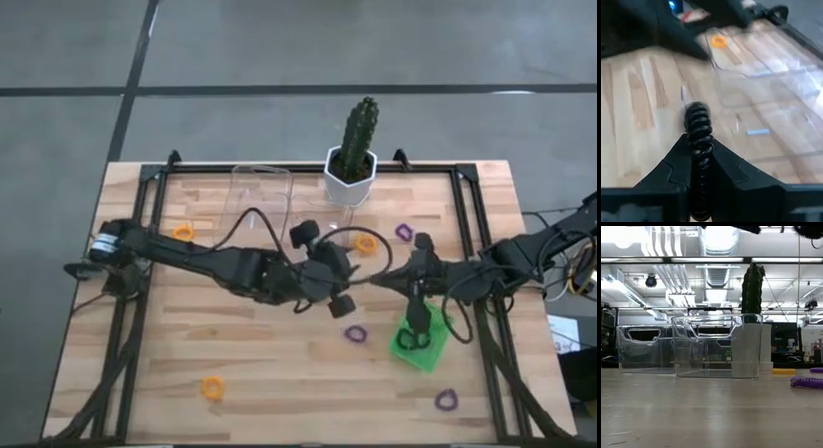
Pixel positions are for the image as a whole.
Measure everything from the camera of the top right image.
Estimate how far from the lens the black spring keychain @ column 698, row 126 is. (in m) 0.095 m.
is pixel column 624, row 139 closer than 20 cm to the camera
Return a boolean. False
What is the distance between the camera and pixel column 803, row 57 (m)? 0.575 m.
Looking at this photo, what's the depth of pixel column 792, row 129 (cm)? 42.5 cm.
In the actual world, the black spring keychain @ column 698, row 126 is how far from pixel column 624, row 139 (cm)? 36.1 cm.
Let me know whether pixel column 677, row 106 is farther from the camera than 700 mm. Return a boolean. False
